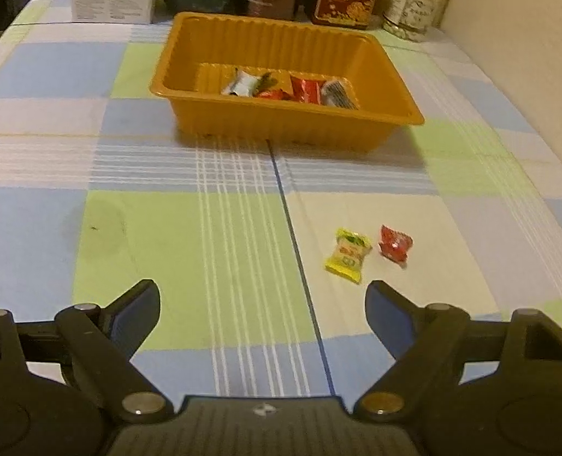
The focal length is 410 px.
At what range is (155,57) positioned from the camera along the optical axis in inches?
19.60

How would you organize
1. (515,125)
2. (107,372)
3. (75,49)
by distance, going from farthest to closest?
(515,125), (75,49), (107,372)

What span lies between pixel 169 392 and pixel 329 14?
646mm

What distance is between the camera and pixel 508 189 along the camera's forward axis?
0.456 metres

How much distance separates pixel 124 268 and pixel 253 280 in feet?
0.326

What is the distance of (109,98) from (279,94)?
0.196 metres

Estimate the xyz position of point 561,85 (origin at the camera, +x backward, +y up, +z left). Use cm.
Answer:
(-51.5, 21.5, -45.7)

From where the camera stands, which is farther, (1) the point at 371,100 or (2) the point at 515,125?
(2) the point at 515,125

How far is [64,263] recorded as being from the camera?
28.2 centimetres

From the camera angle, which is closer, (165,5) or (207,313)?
(207,313)

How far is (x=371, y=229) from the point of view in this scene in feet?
1.217

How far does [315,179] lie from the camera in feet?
1.312

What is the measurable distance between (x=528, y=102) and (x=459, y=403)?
70.8 centimetres

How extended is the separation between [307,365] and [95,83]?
1.297ft

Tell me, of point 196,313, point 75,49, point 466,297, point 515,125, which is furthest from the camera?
point 515,125

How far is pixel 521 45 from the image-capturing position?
1.904 ft

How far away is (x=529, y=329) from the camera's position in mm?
82

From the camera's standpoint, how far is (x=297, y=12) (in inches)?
26.59

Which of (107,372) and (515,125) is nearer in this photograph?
(107,372)

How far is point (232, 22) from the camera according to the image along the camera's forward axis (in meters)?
0.478

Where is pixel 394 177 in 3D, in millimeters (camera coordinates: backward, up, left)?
(-426, 53, -122)

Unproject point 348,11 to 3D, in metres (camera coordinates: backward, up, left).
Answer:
(-0.644, 0.381, -0.124)

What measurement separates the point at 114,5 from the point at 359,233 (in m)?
0.499
